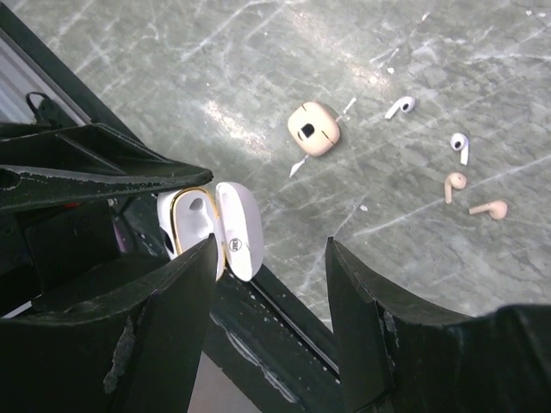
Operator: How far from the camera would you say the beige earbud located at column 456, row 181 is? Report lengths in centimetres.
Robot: About 32.3 centimetres from the camera.
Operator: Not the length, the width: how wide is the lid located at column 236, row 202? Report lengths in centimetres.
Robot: It's about 1.9 centimetres across.
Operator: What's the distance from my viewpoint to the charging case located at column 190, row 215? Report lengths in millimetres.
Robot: I'd estimate 158 millimetres.
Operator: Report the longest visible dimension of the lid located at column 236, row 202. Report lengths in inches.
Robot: Approximately 1.9 inches.
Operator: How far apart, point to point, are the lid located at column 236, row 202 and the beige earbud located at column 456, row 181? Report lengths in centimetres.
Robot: Just about 25.2 centimetres.
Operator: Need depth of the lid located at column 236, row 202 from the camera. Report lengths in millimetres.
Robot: 159 millimetres from the camera.
